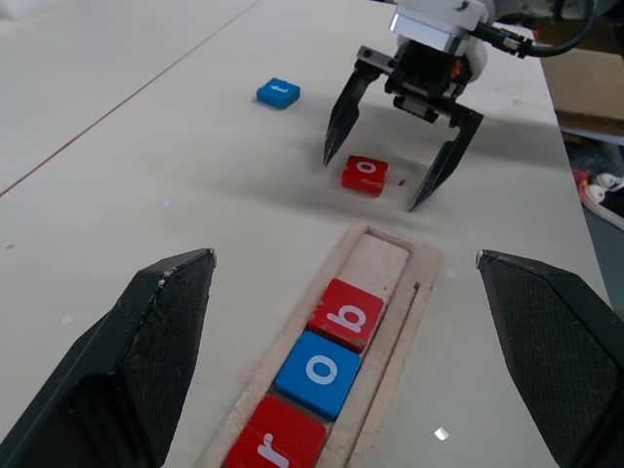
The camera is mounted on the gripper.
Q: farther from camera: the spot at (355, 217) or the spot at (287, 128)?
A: The spot at (287, 128)
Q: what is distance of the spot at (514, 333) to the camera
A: 84 mm
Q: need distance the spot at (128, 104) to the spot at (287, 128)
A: 141 mm
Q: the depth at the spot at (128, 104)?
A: 330 mm
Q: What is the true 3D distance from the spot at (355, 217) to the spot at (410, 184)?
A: 58 mm
